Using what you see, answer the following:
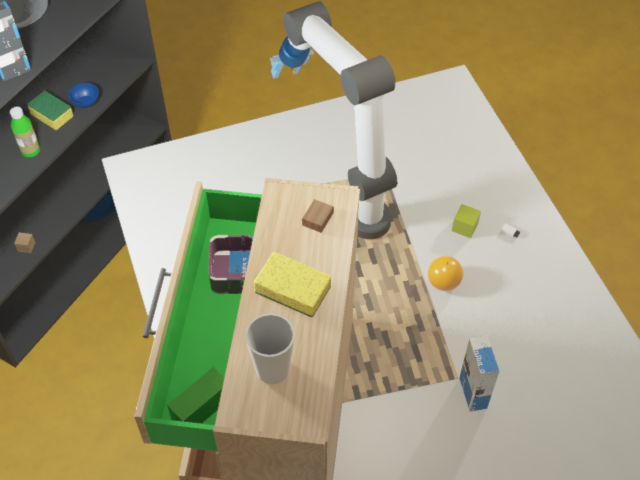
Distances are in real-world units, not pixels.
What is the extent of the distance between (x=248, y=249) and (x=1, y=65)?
0.93 m

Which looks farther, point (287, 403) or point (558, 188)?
point (558, 188)

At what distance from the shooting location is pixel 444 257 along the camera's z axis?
2.17 metres

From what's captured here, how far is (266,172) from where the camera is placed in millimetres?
2405

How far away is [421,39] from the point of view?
3.74m

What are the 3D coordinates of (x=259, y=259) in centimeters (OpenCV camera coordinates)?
(-10.7, 3.4, 166.9)

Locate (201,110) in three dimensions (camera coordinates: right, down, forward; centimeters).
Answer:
(-44.1, -48.2, 351.3)

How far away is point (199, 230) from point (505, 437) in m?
0.78

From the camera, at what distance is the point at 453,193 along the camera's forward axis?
2.37m

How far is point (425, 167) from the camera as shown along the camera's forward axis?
7.923 ft

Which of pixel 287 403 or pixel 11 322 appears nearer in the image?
pixel 287 403

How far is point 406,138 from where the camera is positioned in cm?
247.3

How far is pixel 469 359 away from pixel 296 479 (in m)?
0.52

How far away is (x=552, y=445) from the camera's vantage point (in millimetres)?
1973

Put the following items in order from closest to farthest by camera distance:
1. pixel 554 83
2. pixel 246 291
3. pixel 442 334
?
pixel 246 291 < pixel 442 334 < pixel 554 83

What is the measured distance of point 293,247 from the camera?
66.30 inches

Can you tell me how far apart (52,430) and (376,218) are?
3.990 ft
